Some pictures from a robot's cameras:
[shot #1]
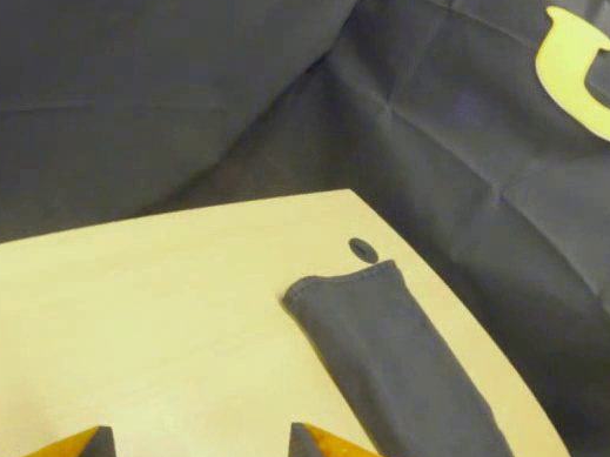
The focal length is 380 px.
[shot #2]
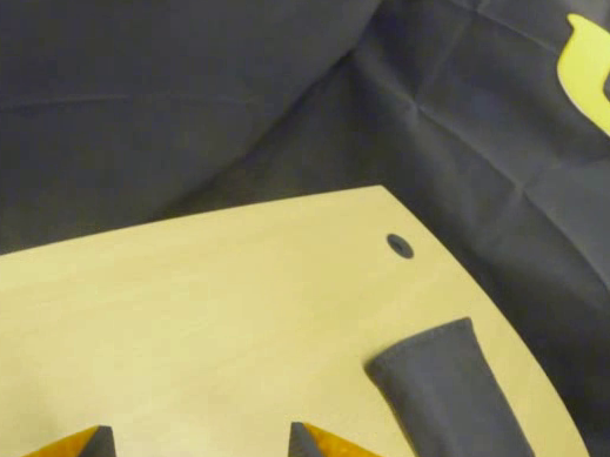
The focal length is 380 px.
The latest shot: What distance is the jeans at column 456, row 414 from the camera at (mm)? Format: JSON {"estimate_mm": 439}
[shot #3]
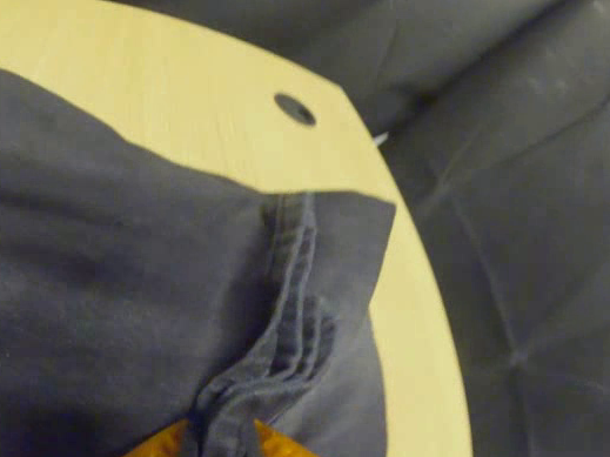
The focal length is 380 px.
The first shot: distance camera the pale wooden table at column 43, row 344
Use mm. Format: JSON {"estimate_mm": 258}
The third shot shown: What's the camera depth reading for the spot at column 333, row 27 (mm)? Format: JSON {"estimate_mm": 485}
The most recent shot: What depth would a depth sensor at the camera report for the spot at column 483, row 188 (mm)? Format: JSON {"estimate_mm": 710}
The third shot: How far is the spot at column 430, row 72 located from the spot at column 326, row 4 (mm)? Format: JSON {"estimate_mm": 268}
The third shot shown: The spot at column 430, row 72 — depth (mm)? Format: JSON {"estimate_mm": 619}
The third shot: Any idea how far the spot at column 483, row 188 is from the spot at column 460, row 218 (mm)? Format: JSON {"estimate_mm": 87}
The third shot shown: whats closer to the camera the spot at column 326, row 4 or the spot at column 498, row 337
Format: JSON {"estimate": "spot at column 326, row 4"}
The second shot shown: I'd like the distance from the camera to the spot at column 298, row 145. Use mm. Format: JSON {"estimate_mm": 1366}
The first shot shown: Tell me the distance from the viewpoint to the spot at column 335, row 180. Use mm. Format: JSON {"estimate_mm": 1161}
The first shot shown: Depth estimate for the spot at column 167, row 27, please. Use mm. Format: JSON {"estimate_mm": 746}
